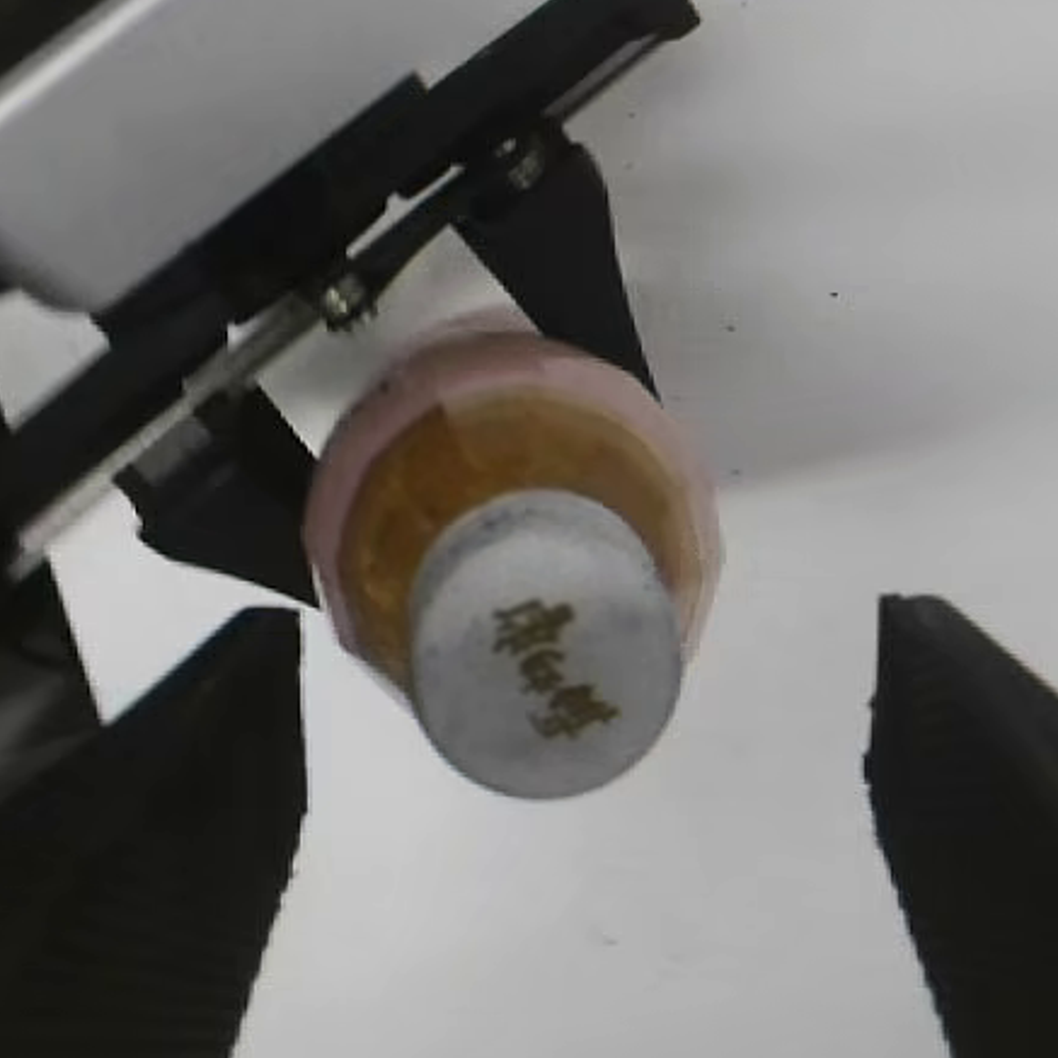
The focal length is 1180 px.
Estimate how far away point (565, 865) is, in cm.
34.9
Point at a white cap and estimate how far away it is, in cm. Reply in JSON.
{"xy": [545, 662], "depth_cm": 11.2}
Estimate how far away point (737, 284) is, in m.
0.333
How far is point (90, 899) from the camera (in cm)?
7.2
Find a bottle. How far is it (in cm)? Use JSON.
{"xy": [514, 536], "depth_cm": 11.2}
